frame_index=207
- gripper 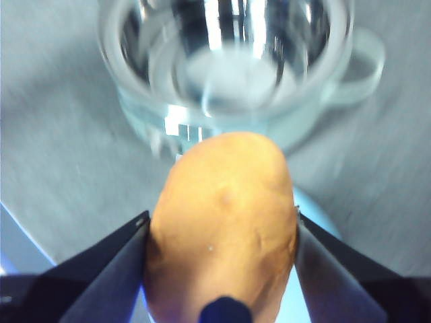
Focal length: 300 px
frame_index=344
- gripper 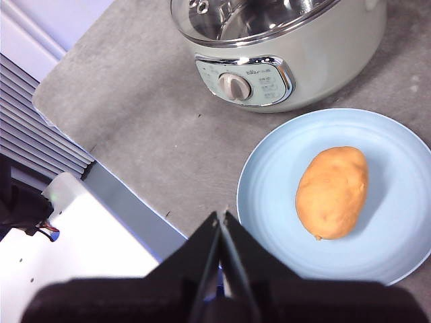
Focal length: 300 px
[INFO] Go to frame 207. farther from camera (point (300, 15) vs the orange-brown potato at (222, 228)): point (300, 15)
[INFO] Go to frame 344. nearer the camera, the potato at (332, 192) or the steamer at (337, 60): the potato
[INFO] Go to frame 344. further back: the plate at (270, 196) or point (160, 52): point (160, 52)
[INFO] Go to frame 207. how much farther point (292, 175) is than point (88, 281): 28 cm
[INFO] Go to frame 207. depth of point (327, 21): 29 cm
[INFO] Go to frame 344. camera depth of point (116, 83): 60 cm
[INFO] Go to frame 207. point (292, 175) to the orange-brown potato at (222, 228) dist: 28 cm
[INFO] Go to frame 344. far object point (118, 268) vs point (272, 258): point (118, 268)
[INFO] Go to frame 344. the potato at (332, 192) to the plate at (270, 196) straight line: 9 cm
